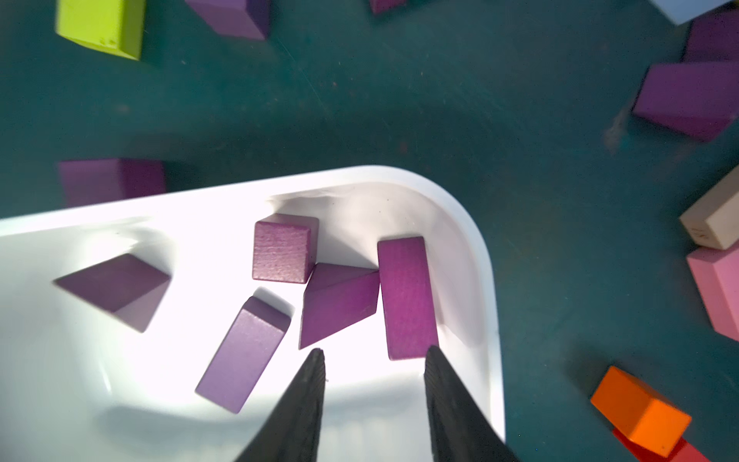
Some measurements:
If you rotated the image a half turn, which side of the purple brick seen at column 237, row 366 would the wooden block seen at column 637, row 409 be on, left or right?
left
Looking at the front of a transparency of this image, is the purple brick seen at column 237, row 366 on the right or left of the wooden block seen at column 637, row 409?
left
